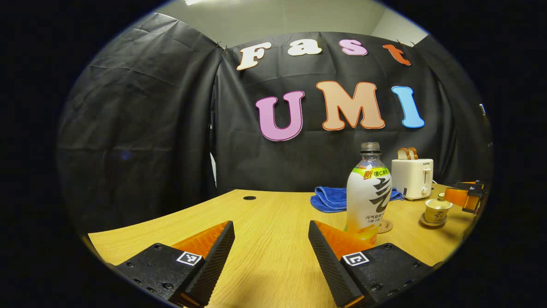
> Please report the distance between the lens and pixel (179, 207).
61.1 centimetres
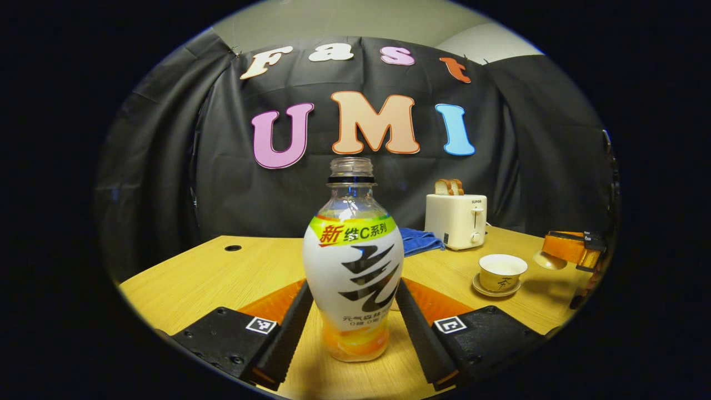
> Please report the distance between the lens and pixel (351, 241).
9.4 centimetres
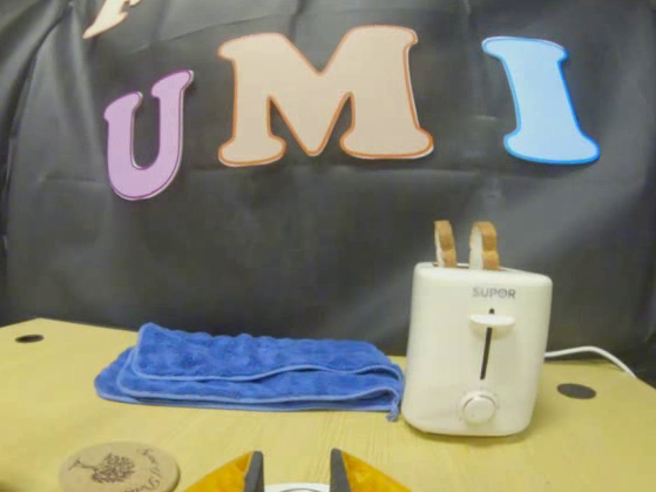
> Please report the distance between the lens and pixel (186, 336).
51.1 centimetres
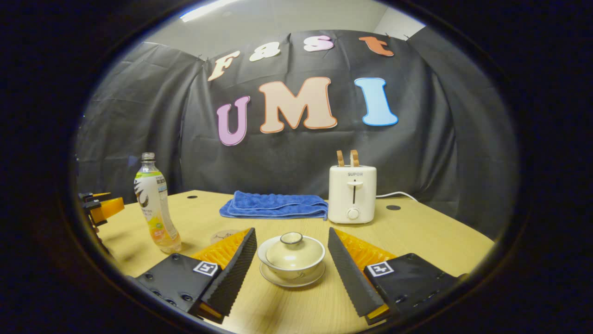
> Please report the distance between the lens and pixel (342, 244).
10.6 centimetres
